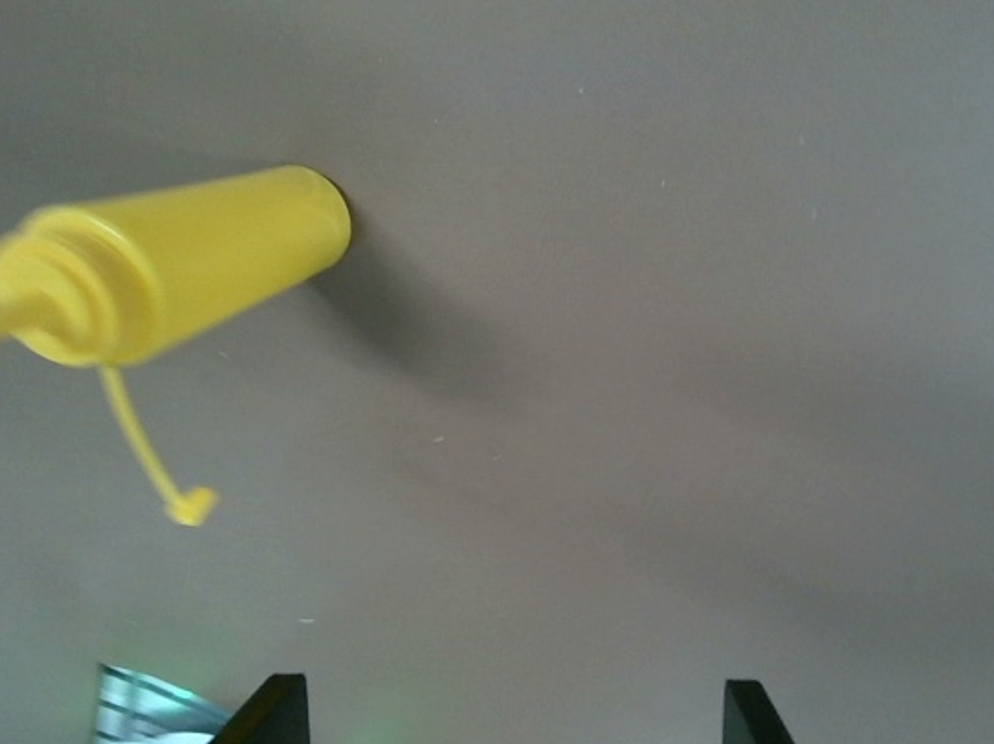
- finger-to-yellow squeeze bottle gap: 162 millimetres.
